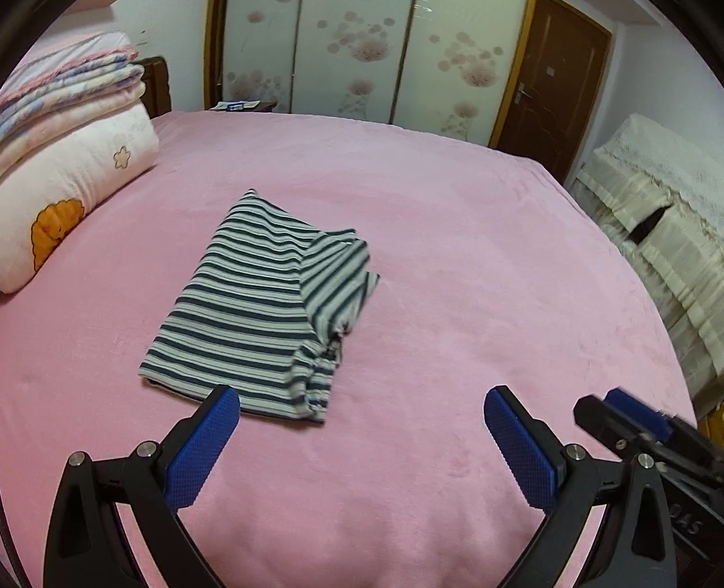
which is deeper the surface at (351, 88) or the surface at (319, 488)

the surface at (351, 88)

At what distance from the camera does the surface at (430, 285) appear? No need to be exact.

around 19 inches

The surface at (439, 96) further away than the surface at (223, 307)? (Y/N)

Y

